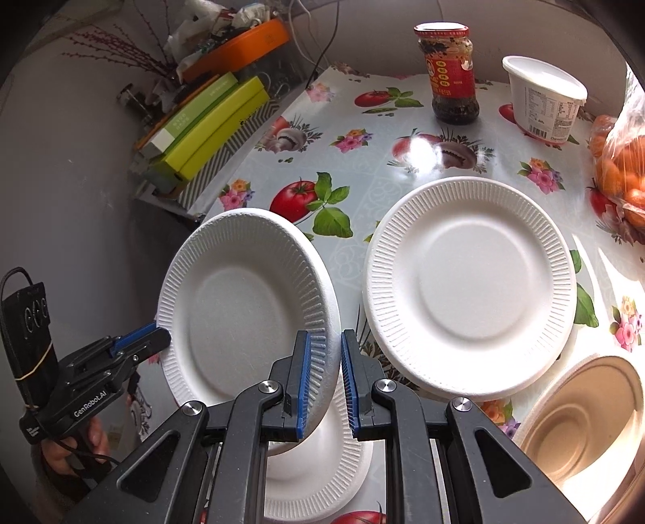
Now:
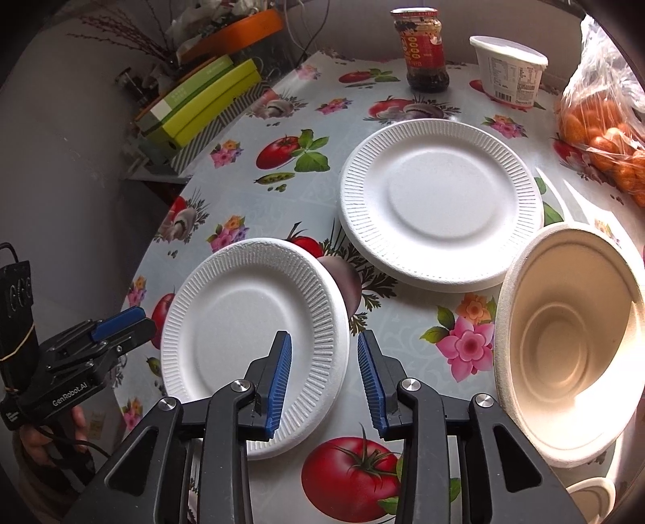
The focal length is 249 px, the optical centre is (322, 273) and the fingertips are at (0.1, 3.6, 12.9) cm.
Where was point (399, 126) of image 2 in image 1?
[432, 189]
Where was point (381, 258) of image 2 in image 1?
[409, 366]
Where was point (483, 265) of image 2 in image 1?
[509, 372]
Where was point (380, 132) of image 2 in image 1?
[413, 194]
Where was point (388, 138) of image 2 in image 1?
[420, 204]
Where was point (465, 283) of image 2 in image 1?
[487, 394]
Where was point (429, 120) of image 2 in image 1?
[465, 180]
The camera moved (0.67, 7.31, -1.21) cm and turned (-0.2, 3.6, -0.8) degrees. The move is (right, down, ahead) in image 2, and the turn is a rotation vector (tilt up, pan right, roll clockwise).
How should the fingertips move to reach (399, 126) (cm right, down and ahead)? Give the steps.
Same point in image 1: (432, 189)
Lens distortion: too large to triangulate
Estimated depth ~ 20.4 cm
Right of the camera ~ 7.6 cm
Down from the camera ~ -14.4 cm
Offset = (right, down, depth) - fingertips = (7.6, -14.4, 20.4) - (0.1, 3.6, 12.9) = (7.5, -18.0, 7.5) cm
Between the fingers? no
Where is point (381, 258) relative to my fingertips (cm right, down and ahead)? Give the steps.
Same point in image 1: (409, 366)
Lens distortion: too large to triangulate
Estimated depth ~ 16.6 cm
Right of the camera ~ 4.1 cm
Down from the camera ~ -1.1 cm
Offset = (right, down, depth) - fingertips = (4.1, -1.1, 16.6) - (0.1, 3.6, 12.9) = (4.0, -4.7, 3.7) cm
Between the fingers? no
